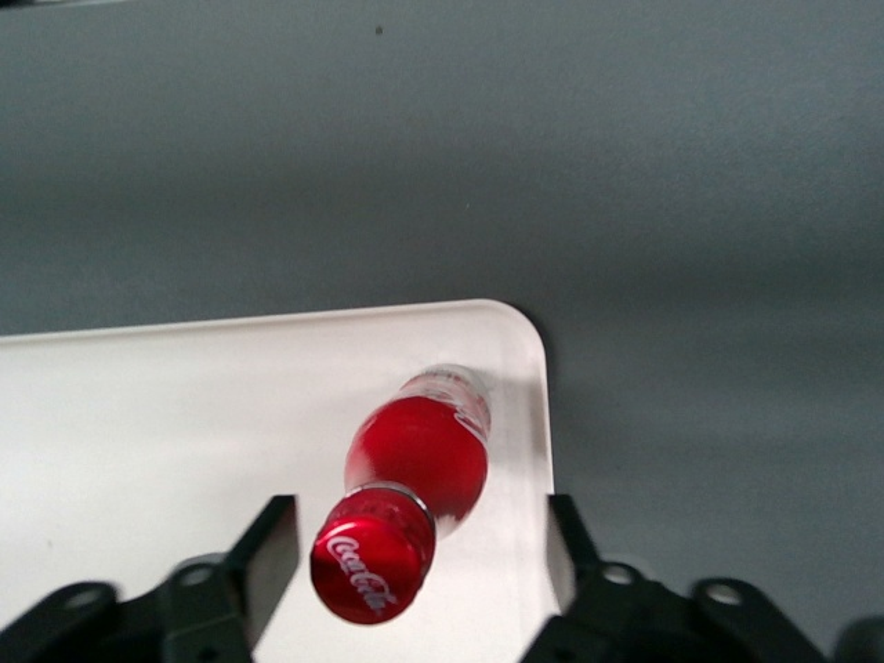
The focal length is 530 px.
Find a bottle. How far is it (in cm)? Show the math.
Location: (416, 468)
Endpoints: (344, 471), (464, 516)
Size in the image = √((464 − 344)² + (516 − 471)²) = 128 px
Real size ≈ 4.4 cm
Depth = focal length × real size / size in the image = 530 × 4.4 / 128 = 18.2 cm
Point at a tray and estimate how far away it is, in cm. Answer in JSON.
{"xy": [148, 438], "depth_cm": 30.7}
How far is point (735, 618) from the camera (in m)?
0.086
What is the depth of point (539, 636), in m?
0.077
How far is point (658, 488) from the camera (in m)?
0.293
